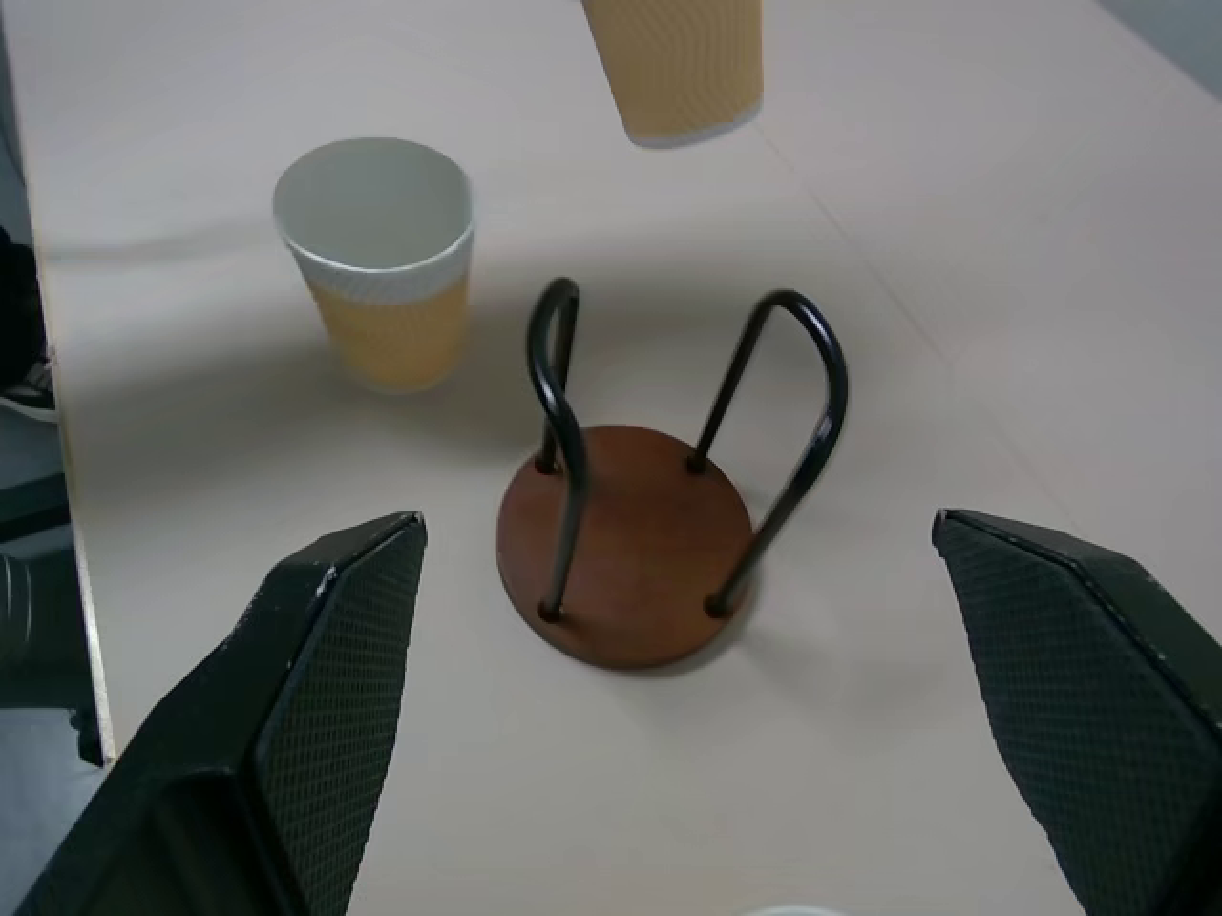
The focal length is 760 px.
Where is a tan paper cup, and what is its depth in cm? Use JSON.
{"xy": [375, 220], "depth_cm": 30.8}
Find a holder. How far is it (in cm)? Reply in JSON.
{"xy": [631, 552], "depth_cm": 30.0}
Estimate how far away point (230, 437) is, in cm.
30.4
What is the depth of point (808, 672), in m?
0.288
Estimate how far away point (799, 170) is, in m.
0.446
